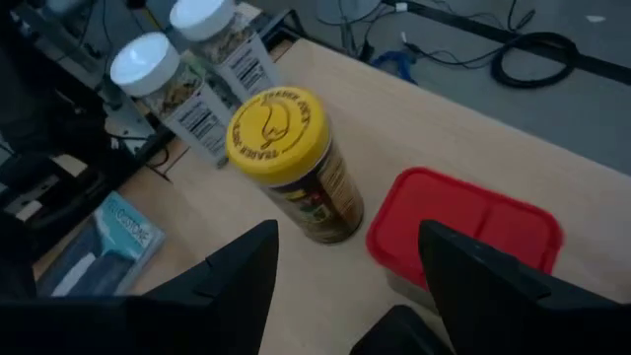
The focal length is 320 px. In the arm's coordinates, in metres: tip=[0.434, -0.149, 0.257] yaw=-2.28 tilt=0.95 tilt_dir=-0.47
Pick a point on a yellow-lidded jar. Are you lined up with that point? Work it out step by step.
Yellow-lidded jar: pixel (281, 148)
Spot straight below the gripper: (391, 297)
Offset right in the image ~ -0.027 m
Offset up in the image ~ 0.040 m
Image right, in the arm's axes = (cos(yaw), sin(yaw)) = (cos(-2.28), sin(-2.28)) = (-0.651, -0.759)
Image up, in the arm's axes = (-sin(yaw), cos(yaw)) = (0.759, -0.651)
Move = offset right * image right + offset up * image up = -0.027 * (-0.651, -0.759) + 0.040 * (0.759, -0.651) = (0.048, -0.006) m
New position = tip + move = (0.434, -0.149) + (0.048, -0.006) = (0.482, -0.155) m
Length of the move = sqrt(0.048**2 + (-0.006)**2) = 0.048 m
Lined up (within 0.02 m)? 0.048 >= 0.02, so no
